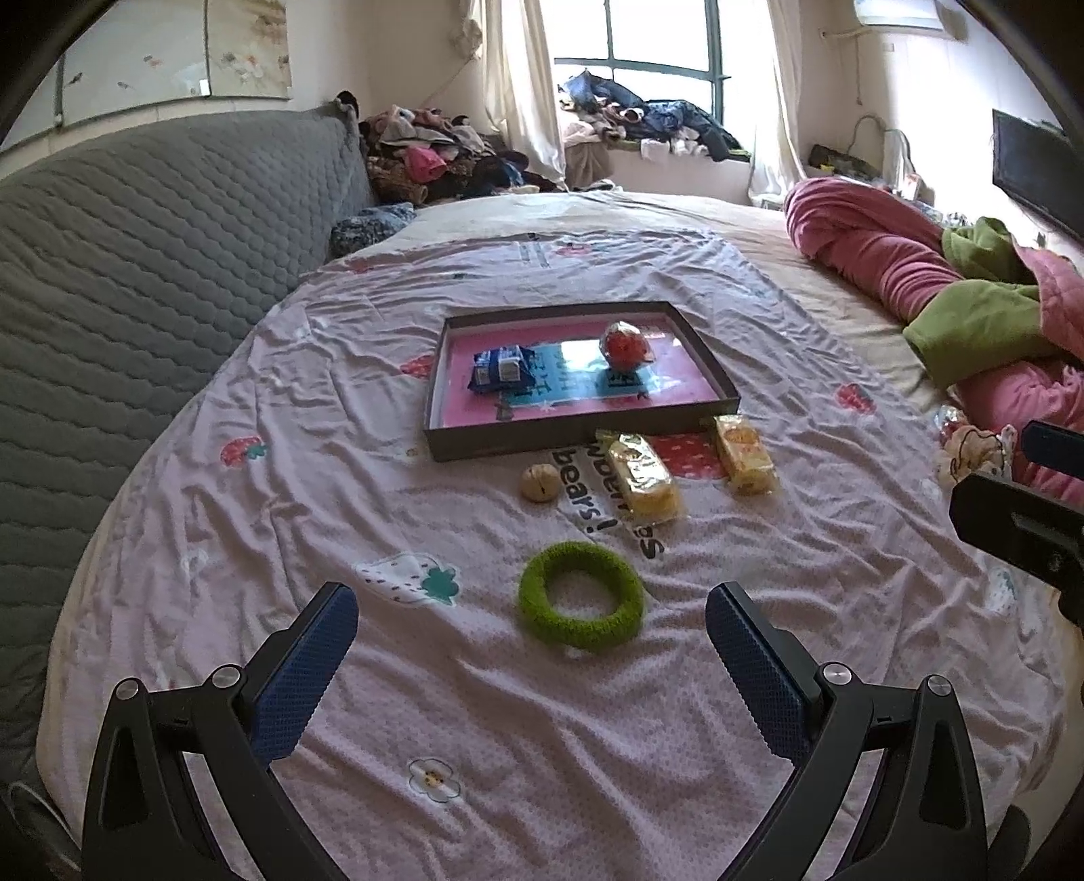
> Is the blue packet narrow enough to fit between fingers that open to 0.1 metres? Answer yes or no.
yes
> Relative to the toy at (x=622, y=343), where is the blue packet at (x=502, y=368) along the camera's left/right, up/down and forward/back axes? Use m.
left by 0.13, down by 0.02, forward by 0.02
